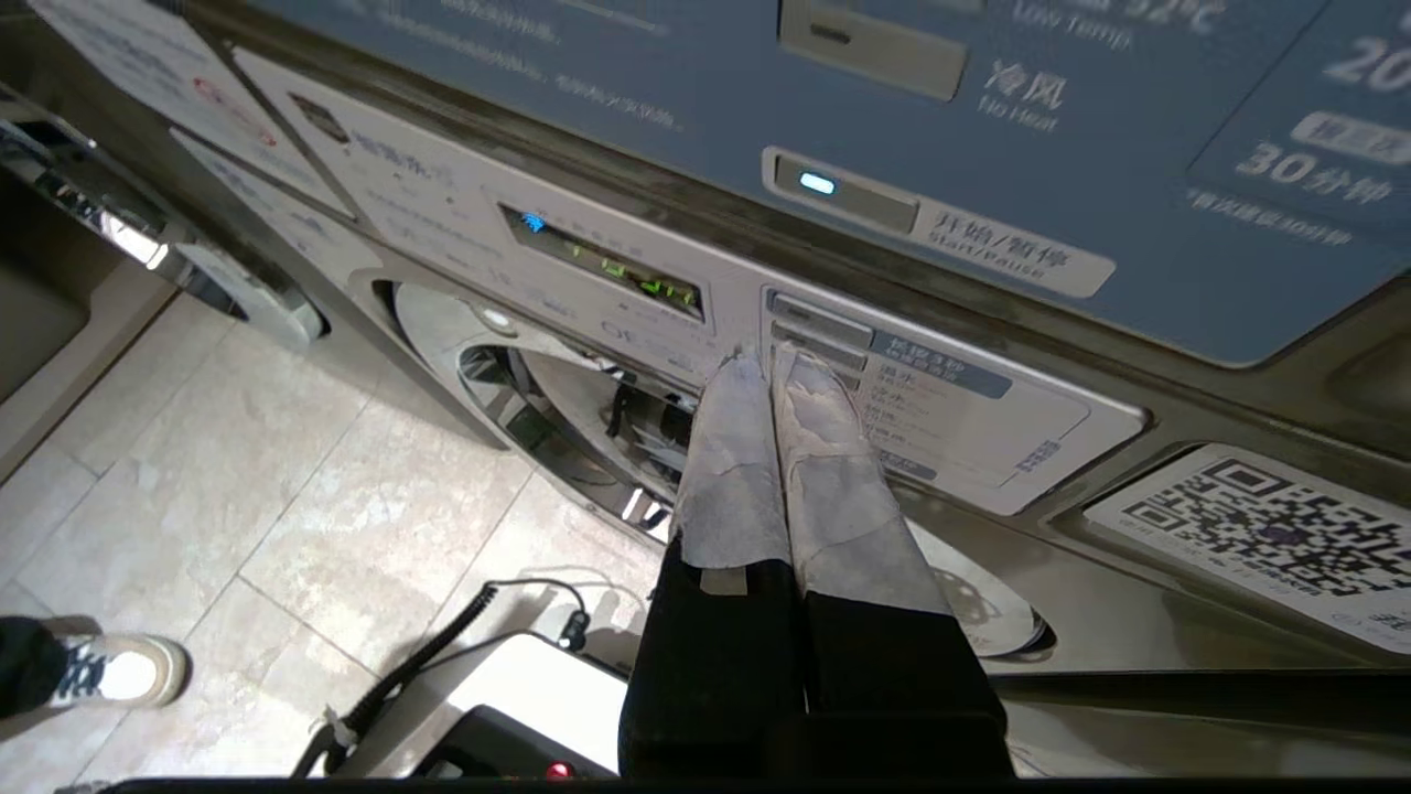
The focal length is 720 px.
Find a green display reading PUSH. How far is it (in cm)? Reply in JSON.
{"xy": [546, 238], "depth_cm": 22.7}
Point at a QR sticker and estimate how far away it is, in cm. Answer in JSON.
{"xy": [1285, 533], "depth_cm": 19.3}
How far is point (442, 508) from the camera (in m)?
1.256
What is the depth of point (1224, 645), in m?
0.304
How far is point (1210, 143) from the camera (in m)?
0.096
